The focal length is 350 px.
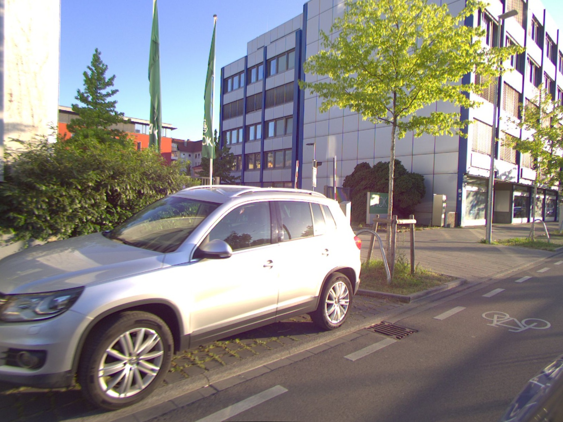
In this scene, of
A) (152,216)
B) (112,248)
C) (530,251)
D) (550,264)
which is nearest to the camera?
(112,248)

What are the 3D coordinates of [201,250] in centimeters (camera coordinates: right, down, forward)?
(-103, 49, 442)

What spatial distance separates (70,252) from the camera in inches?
108

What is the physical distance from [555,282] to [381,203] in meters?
12.0

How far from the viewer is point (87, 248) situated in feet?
9.04

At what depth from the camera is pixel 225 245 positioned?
4.10 metres

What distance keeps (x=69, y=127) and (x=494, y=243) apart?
70.7 feet

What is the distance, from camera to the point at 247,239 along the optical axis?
4.03m

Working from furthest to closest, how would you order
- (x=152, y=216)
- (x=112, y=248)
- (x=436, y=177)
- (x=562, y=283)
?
(x=436, y=177) > (x=562, y=283) > (x=152, y=216) > (x=112, y=248)

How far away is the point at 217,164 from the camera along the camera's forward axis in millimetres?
32889

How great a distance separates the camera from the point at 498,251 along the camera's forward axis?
11527mm

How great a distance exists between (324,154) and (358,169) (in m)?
6.12

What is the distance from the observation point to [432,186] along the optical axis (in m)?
22.4

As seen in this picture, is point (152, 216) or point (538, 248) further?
point (538, 248)

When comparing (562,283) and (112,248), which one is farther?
(562,283)

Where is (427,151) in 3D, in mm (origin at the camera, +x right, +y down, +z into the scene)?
(9151, -3612, 22638)

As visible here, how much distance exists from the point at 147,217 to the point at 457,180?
21.1 meters

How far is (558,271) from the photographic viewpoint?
8837mm

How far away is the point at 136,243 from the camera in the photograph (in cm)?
312

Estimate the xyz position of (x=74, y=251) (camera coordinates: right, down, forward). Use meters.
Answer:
(-1.68, 0.32, 2.73)

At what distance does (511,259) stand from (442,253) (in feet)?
6.50

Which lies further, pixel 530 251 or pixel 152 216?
pixel 530 251

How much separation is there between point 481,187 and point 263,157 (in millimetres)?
22034
